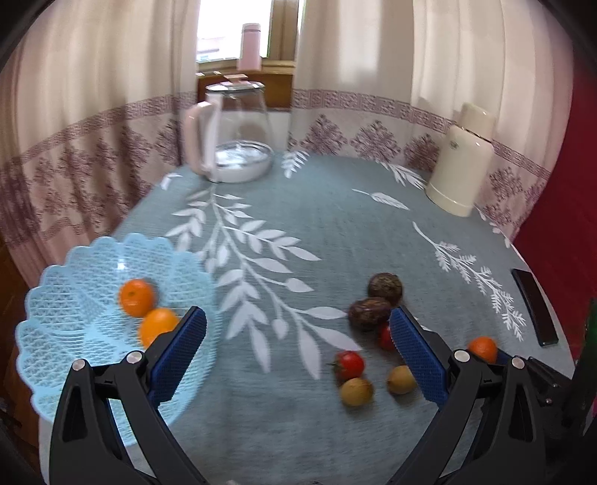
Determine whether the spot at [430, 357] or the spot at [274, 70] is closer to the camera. The spot at [430, 357]
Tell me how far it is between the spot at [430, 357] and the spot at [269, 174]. 0.444 m
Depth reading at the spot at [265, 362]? 0.181 m
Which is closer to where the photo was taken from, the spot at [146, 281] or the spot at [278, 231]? The spot at [146, 281]
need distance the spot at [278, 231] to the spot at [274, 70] 0.504 m
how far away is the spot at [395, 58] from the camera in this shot 0.411 m
